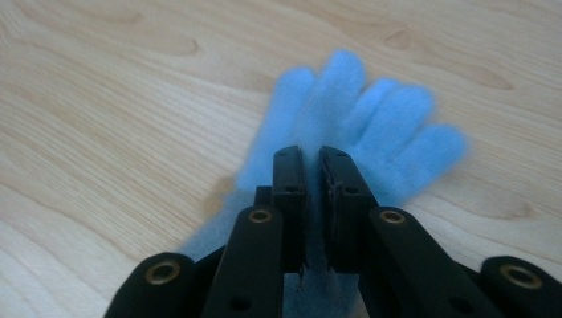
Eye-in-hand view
Compare the surface at column 500, row 248 with the surface at column 530, row 68: which one is closer to the camera?
Answer:
surface at column 500, row 248
If I'm looking through this camera, how far away is the surface at column 25, row 130 (mm)? Roughly is fine.
Answer:
133
Distance of the blue glove at column 371, row 126 from the lens (mm)? Roughly is fine.
Answer:
113
How far away from the viewer does the surface at column 52, row 202 sit (mm)? Roughly is fine.
Answer:
119
Verify: the surface at column 337, row 281 has smaller depth from the camera than the surface at column 219, row 56.
Answer:
yes
Tell me how far it is between the surface at column 500, row 248 and the blue glove at column 371, row 126. Use mm. Roughly is fine.
Answer:
68
Tell me the distance from the viewpoint to the surface at column 32, row 107. Use mm. Roughly is fine.
Answer:
137
